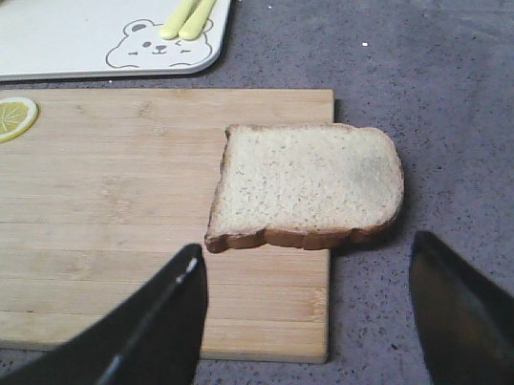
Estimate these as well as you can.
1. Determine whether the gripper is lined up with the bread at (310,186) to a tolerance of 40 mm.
no
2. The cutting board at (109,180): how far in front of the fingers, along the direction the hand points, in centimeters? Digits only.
24.2
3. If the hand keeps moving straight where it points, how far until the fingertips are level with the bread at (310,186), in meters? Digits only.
0.211
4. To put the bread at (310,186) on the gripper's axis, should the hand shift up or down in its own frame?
down
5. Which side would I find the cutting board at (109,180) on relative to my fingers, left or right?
left
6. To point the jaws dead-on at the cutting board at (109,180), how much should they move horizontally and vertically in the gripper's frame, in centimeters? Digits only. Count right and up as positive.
(-15.8, -8.7)
